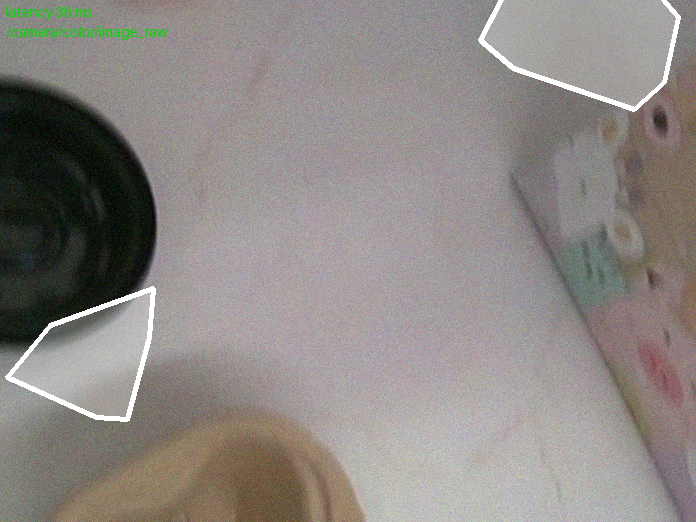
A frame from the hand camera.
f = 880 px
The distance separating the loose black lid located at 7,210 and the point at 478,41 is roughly 23 centimetres.
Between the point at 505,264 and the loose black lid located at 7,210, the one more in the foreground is the loose black lid located at 7,210.
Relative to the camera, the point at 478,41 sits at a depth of 41 centimetres.
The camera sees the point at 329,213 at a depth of 36 centimetres.
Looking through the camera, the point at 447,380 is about 35 centimetres away.
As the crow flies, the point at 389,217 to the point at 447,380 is 7 centimetres.
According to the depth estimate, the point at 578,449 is 37 centimetres from the camera.
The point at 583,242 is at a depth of 37 centimetres.
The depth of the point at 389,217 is 37 centimetres.
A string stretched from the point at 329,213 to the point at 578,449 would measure 15 centimetres.
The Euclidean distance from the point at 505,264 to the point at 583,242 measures 4 centimetres.
